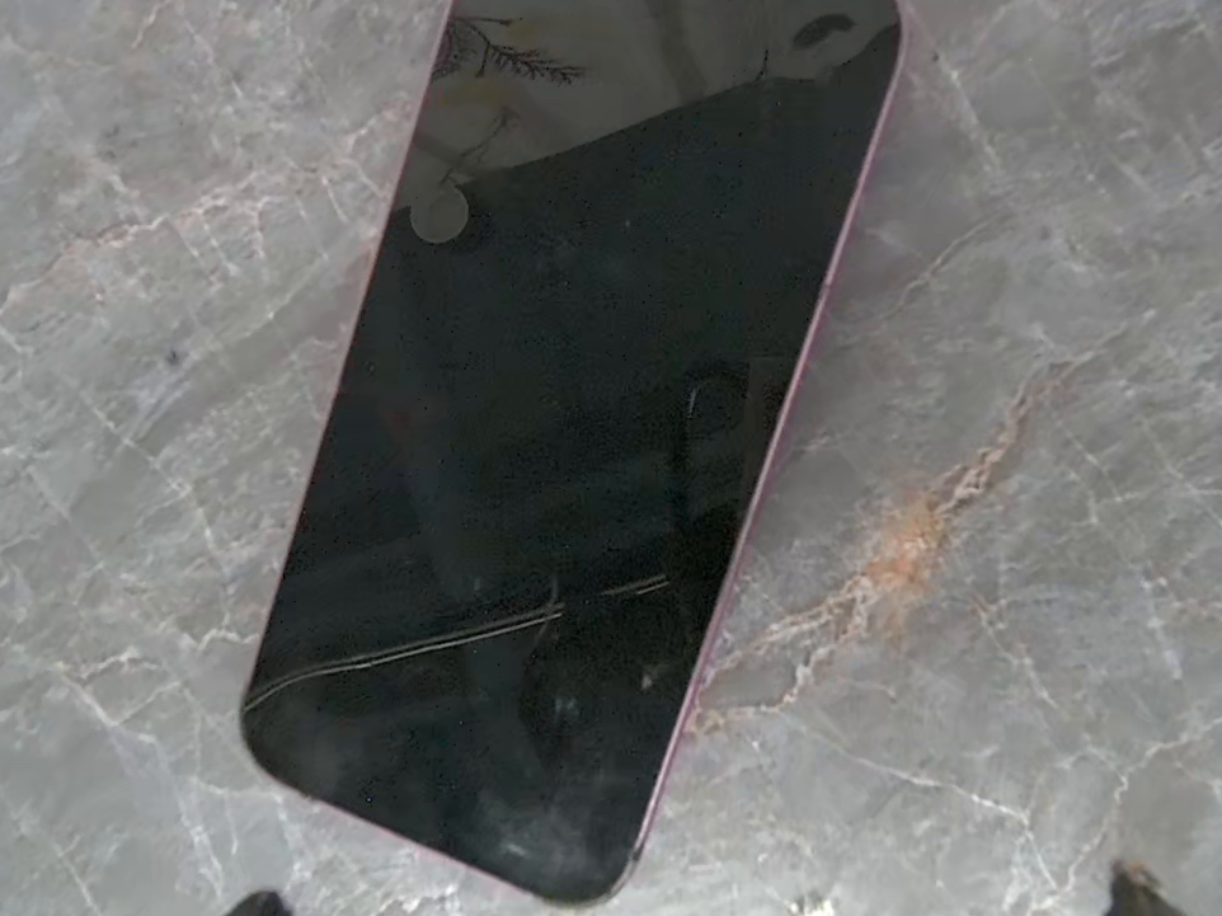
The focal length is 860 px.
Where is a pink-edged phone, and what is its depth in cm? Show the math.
Pixel: (666, 56)
Opposite edges: (357, 318), (771, 451)
Size in the image = sqrt((771 - 357)^2 + (451 - 318)^2) = 435 px
True size: about 7.0 cm
Distance from the camera = focal length * true size / size in the image = 860 * 7.0 / 435 = 13.8 cm
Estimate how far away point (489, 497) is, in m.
0.139
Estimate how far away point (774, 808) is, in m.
0.143
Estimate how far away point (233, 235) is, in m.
0.151
